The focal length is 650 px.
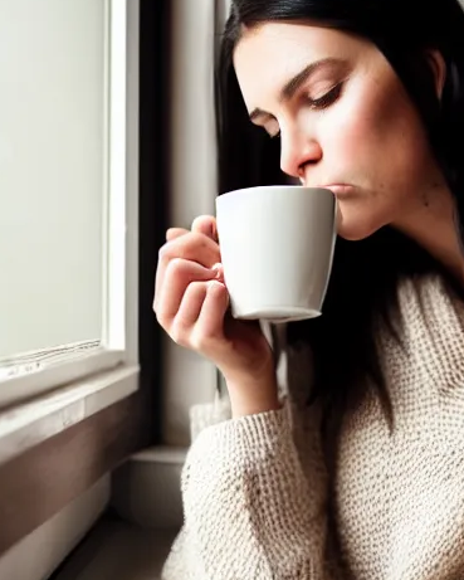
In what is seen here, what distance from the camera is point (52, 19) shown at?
665mm

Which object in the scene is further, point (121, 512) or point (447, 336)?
point (121, 512)

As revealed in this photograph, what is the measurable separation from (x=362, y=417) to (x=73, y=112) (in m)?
0.46

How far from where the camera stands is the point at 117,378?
732 millimetres

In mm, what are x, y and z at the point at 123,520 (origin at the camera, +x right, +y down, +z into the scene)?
(-136, 289, 822)

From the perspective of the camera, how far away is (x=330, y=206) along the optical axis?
1.58 ft

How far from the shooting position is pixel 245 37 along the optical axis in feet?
2.20

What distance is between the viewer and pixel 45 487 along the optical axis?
1.73 ft

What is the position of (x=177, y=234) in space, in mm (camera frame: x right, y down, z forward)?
(-52, -53, 623)

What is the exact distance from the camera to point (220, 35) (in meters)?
0.81

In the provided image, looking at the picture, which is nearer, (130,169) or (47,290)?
(47,290)

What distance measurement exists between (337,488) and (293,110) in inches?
15.1

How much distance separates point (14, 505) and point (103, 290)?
36cm

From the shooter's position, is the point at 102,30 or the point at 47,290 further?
the point at 102,30

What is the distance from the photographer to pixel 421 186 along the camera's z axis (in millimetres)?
668

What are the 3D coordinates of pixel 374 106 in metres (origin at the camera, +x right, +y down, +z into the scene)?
(0.13, -0.17, 0.60)

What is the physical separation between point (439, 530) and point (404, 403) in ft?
0.43

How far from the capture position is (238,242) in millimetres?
479

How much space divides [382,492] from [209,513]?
17cm

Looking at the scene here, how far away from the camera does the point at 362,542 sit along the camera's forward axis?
25.2 inches

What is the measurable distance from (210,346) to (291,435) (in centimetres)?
13
